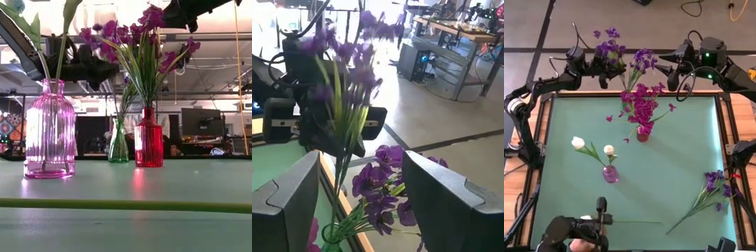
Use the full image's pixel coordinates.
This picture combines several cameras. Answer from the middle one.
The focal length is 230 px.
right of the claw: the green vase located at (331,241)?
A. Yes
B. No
B. No
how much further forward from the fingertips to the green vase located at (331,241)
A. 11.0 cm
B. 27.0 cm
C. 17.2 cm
C. 17.2 cm
